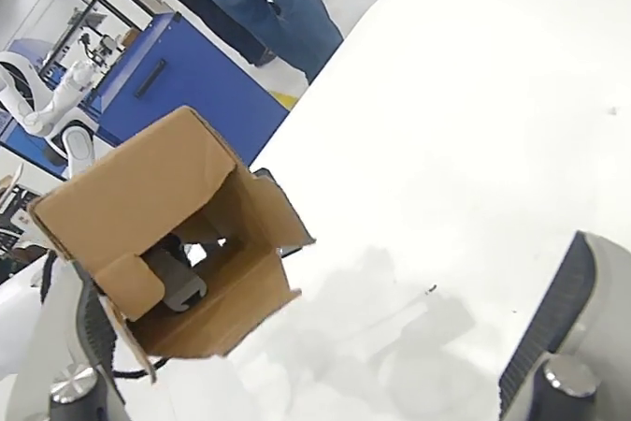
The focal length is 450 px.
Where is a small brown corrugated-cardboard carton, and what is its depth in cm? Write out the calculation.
Location: (177, 181)
Opposite edges: (116, 149), (253, 330)
Size in pixels = sqrt((253 - 116)^2 + (330 - 149)^2) = 227 px
Actual size: about 10.0 cm
Distance = focal length * actual size / size in pixels = 450 * 10.0 / 227 = 19.8 cm
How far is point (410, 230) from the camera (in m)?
0.449
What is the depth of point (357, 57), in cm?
72.6
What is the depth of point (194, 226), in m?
0.260
